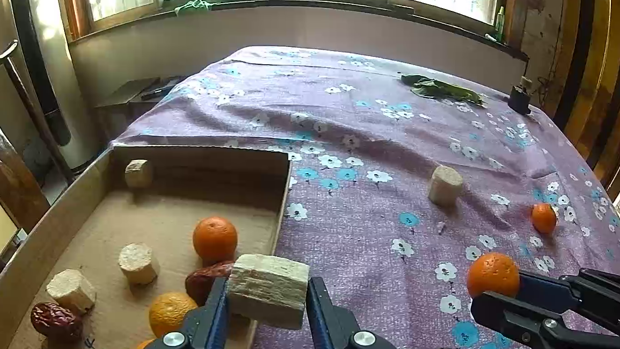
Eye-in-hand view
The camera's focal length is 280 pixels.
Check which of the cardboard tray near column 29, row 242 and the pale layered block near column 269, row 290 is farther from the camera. the cardboard tray
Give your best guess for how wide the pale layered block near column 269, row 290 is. 0.031 m
